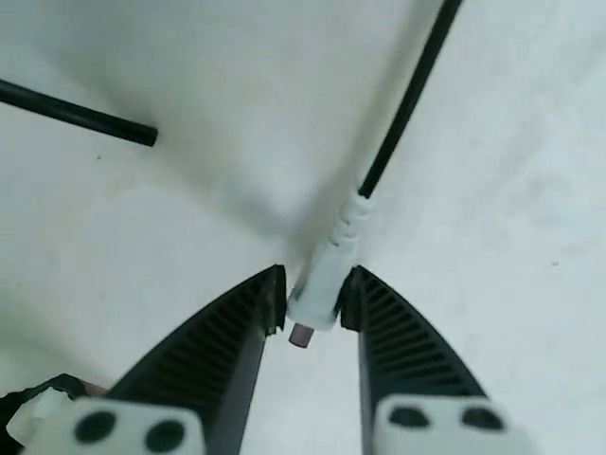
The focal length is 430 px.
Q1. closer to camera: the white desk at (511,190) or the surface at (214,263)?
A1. white desk at (511,190)

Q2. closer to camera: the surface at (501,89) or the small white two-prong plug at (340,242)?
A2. surface at (501,89)

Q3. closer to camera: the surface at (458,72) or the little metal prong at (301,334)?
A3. surface at (458,72)

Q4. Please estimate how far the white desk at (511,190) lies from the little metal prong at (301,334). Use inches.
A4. 2.8

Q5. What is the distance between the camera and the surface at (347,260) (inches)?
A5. 4.8

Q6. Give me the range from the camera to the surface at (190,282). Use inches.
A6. 6.2

